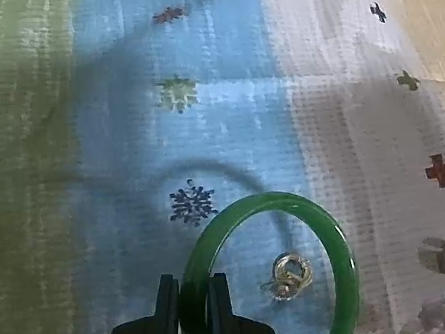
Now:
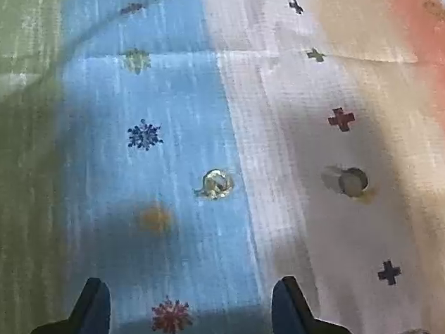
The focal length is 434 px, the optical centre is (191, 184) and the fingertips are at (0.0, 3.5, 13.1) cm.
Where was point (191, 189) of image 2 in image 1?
[257, 282]
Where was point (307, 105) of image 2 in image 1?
[400, 153]
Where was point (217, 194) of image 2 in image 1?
[291, 289]
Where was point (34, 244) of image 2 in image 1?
out of view
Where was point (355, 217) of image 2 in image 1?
out of view
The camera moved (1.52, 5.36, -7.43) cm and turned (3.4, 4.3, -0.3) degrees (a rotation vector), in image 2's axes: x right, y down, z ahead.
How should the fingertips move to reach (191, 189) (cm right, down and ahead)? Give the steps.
Match in image 1: (257, 282)
Lens distortion: small
With the camera's turn undone = (257, 282) rotated by (-3.4, -4.3, 0.3) degrees = (224, 309)
Parallax in y = 309 - 189 = 120 px
Pixels from centre = 309 - 184 = 125 px
Depth = (focal length * move down - pixels from centre * move ahead) / parallax = (434 * 5.36 - 125 * (-7.43)) / 120 = (2326.24 - (-928.75)) / 120 = 3254.99 / 120 = 27.1 cm
Right of the camera = (x - centre x) * depth / focal length = (191 - 191) * 27.1 / 434 = 0.0 cm
Down from the camera = (y - centre y) * depth / focal length = (189 - 184) * 27.1 / 434 = 0.3 cm
From the fingertips = (right, down, depth) - fingertips = (0.0, 0.3, 27.1) - (0.0, 3.5, 13.1) = (0.0, -3.2, 14.0) cm
If I closed now, would that point be between the fingertips? no
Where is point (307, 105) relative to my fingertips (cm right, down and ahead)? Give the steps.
Match in image 1: (400, 153)
Lens distortion: noticeable, but triangulation still works here
With the camera's turn undone = (400, 153) rotated by (-3.4, -4.3, 0.3) degrees = (361, 180)
Parallax in y = 180 - 105 = 75 px
Pixels from centre = 180 - 184 = -4 px
Depth = (focal length * move down - pixels from centre * move ahead) / parallax = (434 * 5.36 - (-4) * (-7.43)) / 75 = (2326.24 - 29.72) / 75 = 2296.52 / 75 = 30.6 cm
Right of the camera ~ 8.5 cm
Down from the camera ~ -5.8 cm
From the fingertips = (right, down, depth) - fingertips = (8.5, -5.8, 30.6) - (0.0, 3.5, 13.1) = (8.5, -9.3, 17.5) cm
If I closed now, would that point be between the fingertips? no
